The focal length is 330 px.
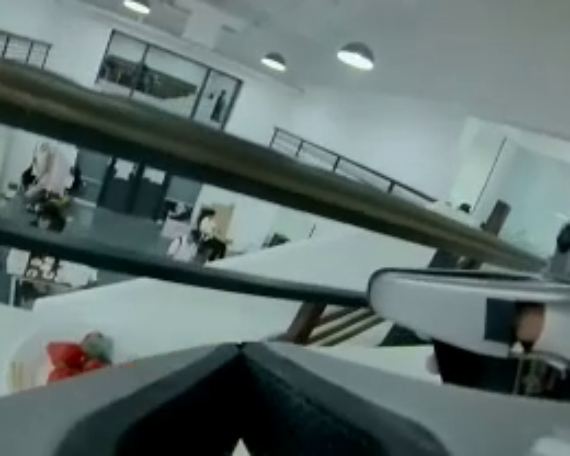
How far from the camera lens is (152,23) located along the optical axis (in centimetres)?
568.6

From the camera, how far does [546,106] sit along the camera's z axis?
3669mm

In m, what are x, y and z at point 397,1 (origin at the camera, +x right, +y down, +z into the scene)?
(1.659, -3.097, 3.928)

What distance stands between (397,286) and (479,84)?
567.3 cm

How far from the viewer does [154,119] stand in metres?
0.391

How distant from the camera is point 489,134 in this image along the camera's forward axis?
5211mm

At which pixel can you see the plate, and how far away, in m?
(27, 369), 0.253 m

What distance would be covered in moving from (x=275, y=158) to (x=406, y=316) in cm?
37.1

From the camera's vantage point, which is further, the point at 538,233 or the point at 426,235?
the point at 538,233

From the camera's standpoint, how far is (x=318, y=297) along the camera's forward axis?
0.688 m

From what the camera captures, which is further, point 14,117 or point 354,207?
point 354,207

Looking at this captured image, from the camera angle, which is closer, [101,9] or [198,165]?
[198,165]

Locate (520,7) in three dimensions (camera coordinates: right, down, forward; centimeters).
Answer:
(277.5, -239.4, 293.2)

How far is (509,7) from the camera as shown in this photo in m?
3.026

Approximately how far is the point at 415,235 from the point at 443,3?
173.69 inches

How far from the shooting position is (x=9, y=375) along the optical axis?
0.242 meters

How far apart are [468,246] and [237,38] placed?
6513 millimetres

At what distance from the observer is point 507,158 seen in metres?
5.314
